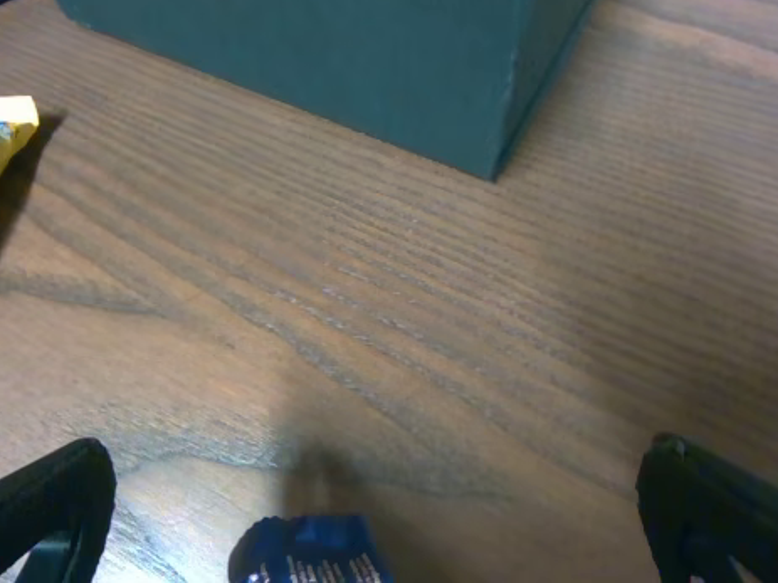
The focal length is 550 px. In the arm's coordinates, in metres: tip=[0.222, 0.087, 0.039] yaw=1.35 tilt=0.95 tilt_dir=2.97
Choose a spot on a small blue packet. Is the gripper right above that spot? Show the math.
Small blue packet: pixel (311, 548)
Spot straight below the gripper: (385, 513)
Offset right in the image ≈ -0.015 m
Offset up in the image ≈ -0.010 m
Image right, in the arm's axes = (cos(yaw), sin(yaw)) = (cos(1.35), sin(1.35)) = (0.219, 0.976)
Image up, in the arm's axes = (-sin(yaw), cos(yaw)) = (-0.976, 0.219)
Move = offset right · image right + offset up · image up = -0.015 · (0.219, 0.976) + (-0.010) · (-0.976, 0.219) = (0.006, -0.017) m
Goal = tip + move = (0.222, 0.087) + (0.006, -0.017) = (0.228, 0.070) m
Length of the move = √(0.006² + (-0.017)²) = 0.018 m
Lined up (within 0.02 m)? 0.018 < 0.02, so yes
